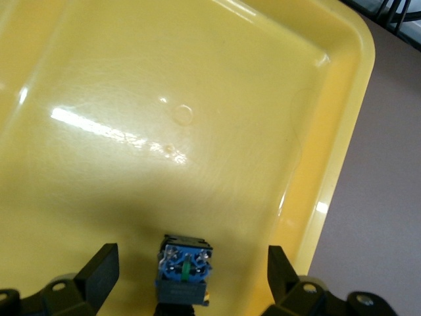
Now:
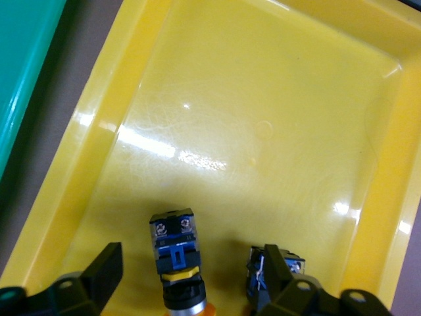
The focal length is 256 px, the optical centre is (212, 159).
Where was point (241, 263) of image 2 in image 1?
[150, 252]
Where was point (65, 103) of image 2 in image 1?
out of view
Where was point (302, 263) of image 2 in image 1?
[211, 251]
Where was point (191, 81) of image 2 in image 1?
[103, 58]
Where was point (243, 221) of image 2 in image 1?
[156, 209]
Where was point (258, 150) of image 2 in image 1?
[176, 135]
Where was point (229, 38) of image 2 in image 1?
[148, 15]
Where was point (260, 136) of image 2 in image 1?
[179, 121]
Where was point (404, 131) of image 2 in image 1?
[326, 121]
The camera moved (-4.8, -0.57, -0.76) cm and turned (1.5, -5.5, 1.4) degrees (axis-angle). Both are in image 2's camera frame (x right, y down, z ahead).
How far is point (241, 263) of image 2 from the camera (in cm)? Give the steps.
Same point in image 1: (150, 252)
Lens distortion: small
Without the rotation = (150, 252) rotated by (-1.5, 5.5, -1.4) degrees = (177, 259)
Shift in x = 177 - 241 = -64 px
Pixels from centre = 177 - 212 = -35 px
Depth = (focal length * move right - pixels from centre * move ahead) / shift = (256 * (-4.8) - (-35) * (-0.76)) / (-64) = (-1228.8 - 26.6) / (-64) = -1255.4 / (-64) = 19.6 cm
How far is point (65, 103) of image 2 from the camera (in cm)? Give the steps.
Same point in image 1: out of view, so can't triangulate
Depth: about 18.9 cm
